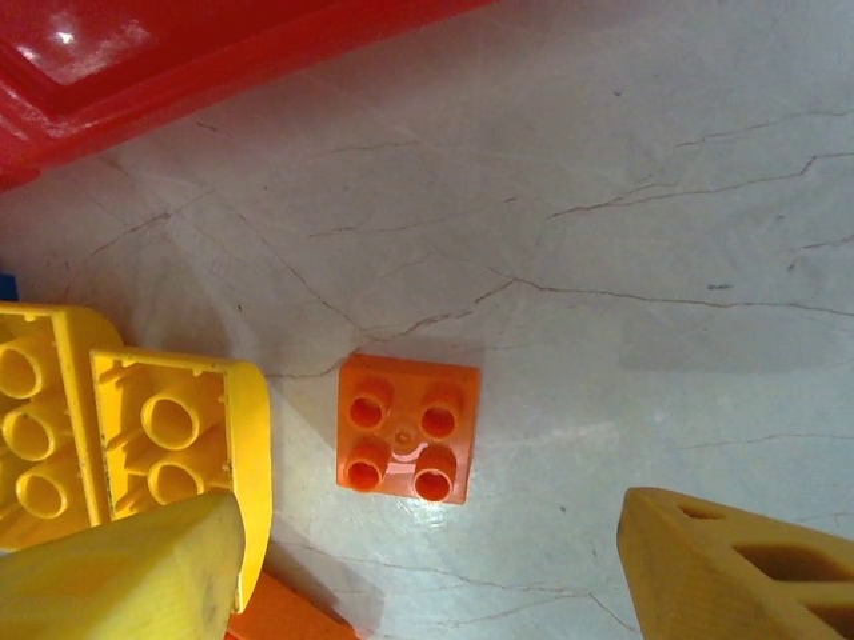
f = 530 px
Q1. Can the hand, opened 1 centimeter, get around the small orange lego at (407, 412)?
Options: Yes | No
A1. No

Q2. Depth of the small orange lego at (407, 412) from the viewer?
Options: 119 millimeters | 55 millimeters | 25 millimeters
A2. 119 millimeters

